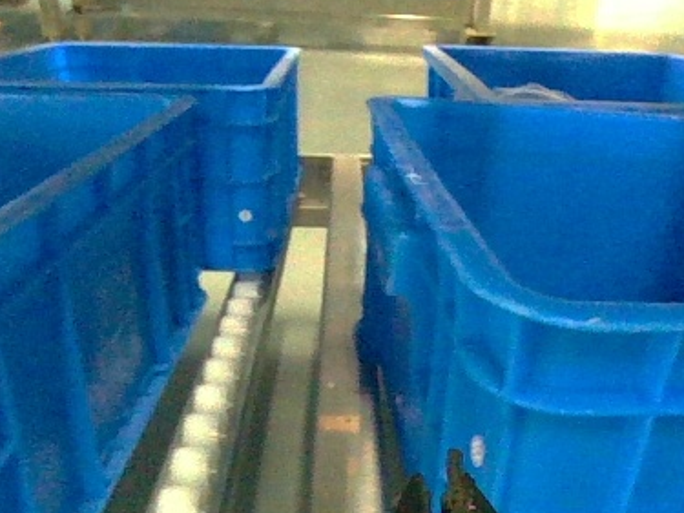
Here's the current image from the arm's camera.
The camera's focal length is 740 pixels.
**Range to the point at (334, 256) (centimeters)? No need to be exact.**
69 centimeters

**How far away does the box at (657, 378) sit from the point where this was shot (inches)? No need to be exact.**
7 inches

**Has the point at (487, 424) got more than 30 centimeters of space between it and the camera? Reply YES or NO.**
NO

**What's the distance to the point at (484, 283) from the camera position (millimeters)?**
190 millimeters

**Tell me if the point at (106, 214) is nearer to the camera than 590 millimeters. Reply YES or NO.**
YES

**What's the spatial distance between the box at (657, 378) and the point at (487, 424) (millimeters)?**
48 millimeters

